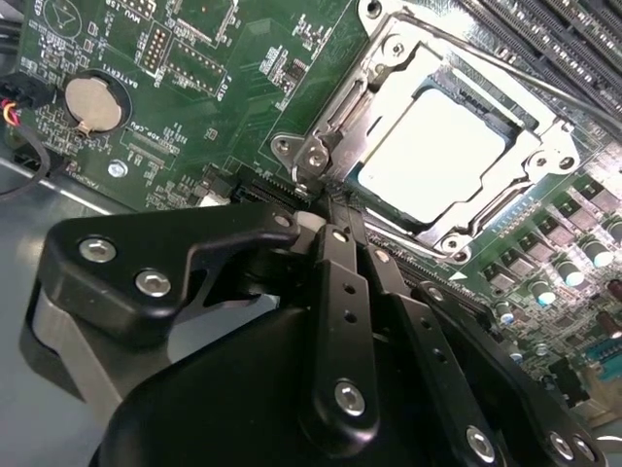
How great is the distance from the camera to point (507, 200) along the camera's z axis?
0.154 m

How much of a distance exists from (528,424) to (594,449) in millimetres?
14

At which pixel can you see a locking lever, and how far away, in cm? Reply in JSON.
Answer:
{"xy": [295, 176], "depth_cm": 15.1}

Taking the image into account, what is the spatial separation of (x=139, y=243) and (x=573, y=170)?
158mm

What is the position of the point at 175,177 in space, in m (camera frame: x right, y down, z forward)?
(-0.055, -0.022, 0.159)

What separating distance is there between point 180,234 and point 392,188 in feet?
0.291

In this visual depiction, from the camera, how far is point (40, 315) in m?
0.072

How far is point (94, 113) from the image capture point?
0.139 metres

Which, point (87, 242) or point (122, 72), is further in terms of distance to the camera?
point (122, 72)

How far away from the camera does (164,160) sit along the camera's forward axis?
0.155 m

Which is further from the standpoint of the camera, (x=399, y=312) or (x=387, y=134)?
(x=387, y=134)

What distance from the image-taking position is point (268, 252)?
107 millimetres

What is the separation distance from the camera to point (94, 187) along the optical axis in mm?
164

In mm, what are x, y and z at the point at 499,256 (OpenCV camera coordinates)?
(86, 11, 174)

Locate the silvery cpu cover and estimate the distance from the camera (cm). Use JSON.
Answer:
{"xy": [354, 112], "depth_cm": 13.4}

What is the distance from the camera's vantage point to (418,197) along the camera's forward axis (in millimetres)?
150

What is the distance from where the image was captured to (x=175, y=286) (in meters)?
0.073

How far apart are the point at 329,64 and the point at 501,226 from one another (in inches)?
3.89

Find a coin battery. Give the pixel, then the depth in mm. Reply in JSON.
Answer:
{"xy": [93, 104], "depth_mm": 137}

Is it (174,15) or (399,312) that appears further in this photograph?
(174,15)
